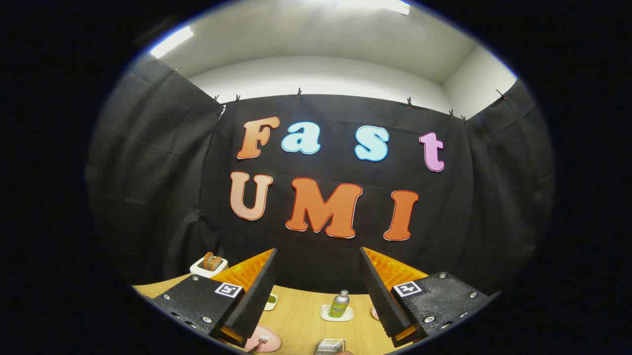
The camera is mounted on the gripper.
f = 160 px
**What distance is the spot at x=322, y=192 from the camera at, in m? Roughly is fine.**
0.81 meters

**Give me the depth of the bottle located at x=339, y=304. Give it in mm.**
402 millimeters

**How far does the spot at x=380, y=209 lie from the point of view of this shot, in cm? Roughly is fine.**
76 centimeters

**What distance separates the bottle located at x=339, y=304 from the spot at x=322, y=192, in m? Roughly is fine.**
0.59 meters

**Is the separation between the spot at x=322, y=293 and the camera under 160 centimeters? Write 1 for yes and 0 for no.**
1

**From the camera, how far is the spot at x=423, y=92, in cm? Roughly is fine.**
101 centimeters

